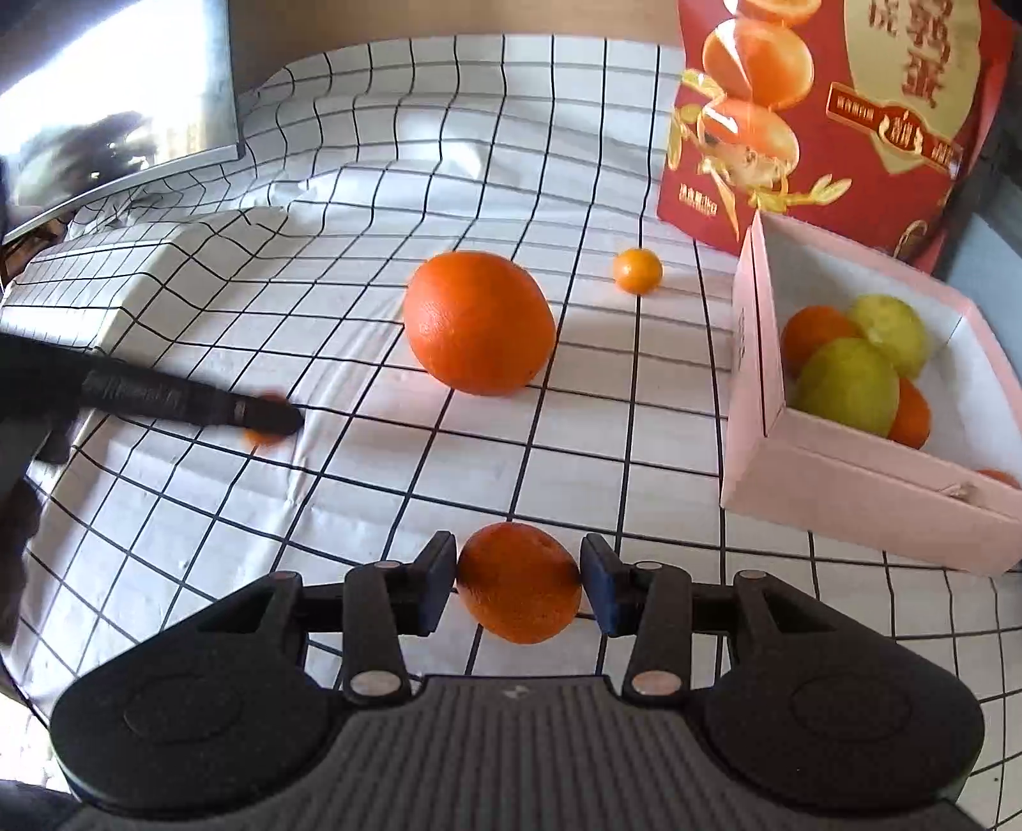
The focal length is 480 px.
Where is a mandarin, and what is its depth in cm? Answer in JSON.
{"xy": [480, 330], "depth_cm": 20.8}
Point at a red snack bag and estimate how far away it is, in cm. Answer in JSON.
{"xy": [846, 116], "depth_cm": 21.8}
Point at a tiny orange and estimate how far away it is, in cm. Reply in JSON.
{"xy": [637, 270], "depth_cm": 29.4}
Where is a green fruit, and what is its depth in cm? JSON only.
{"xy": [846, 385], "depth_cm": 18.5}
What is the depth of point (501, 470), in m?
0.223
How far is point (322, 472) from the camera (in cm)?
22.2
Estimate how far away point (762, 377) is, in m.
0.186
